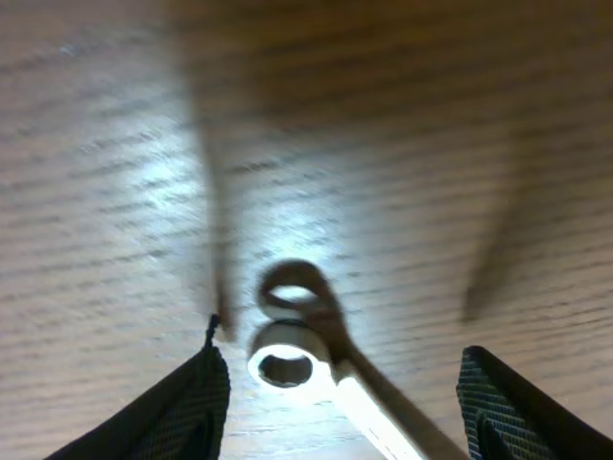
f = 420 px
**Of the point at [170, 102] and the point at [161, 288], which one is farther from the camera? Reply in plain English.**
The point at [161, 288] is further away.

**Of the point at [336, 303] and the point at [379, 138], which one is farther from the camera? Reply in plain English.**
The point at [336, 303] is further away.

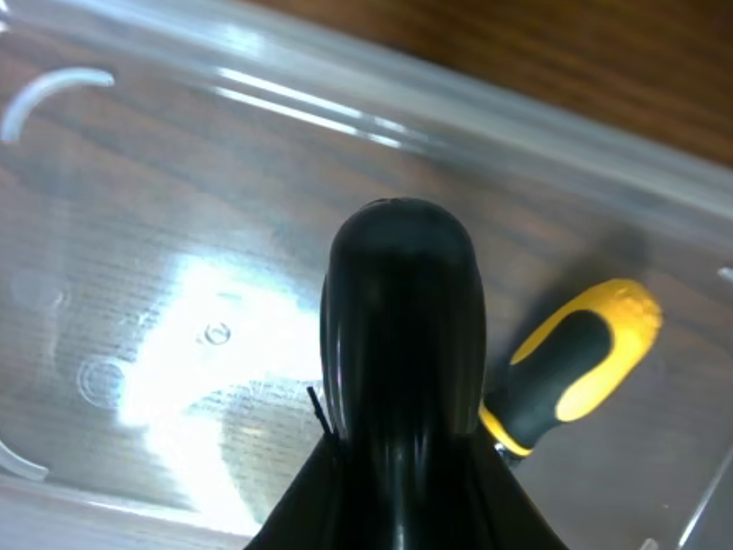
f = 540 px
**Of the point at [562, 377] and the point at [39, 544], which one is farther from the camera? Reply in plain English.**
The point at [39, 544] is further away.

